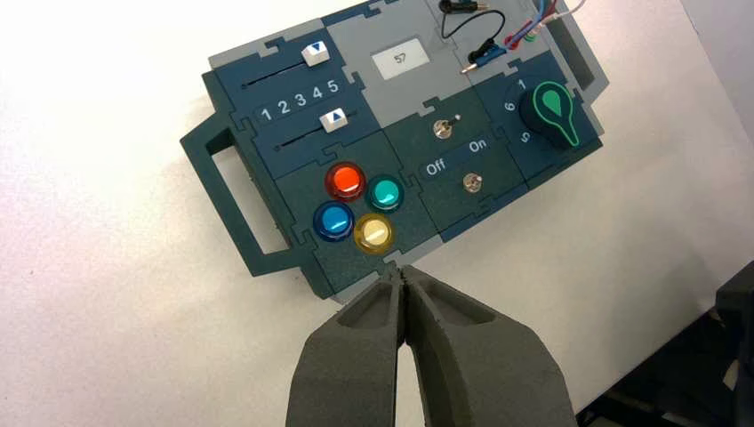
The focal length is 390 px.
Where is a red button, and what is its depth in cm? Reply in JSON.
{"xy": [344, 181], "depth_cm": 30.5}
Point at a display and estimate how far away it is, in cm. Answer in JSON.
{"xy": [400, 58], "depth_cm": 34.2}
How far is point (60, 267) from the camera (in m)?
0.333
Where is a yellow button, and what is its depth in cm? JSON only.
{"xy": [373, 232], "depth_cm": 30.4}
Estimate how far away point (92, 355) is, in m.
0.330
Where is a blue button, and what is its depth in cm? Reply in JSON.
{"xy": [335, 221], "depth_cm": 29.8}
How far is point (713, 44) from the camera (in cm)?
54.7
